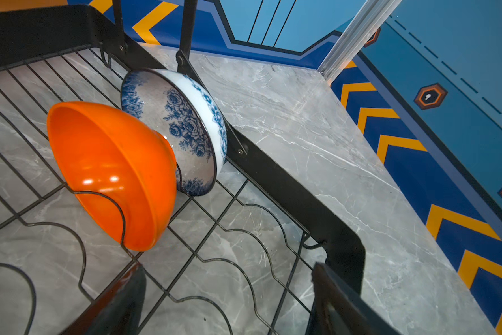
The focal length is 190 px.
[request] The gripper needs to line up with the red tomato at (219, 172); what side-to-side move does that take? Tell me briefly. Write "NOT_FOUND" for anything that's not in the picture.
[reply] NOT_FOUND
[request] Do you have the plain orange bowl in sight?
[reply] Yep
[request] State the lateral offset of the white-blue floral bowl at (175, 126) with respect to the gripper tips. Tell me briefly. Write "NOT_FOUND" for anything that's not in the picture.
[reply] Should be 6.0 centimeters to the left.
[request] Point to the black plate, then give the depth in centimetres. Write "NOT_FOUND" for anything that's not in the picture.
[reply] NOT_FOUND
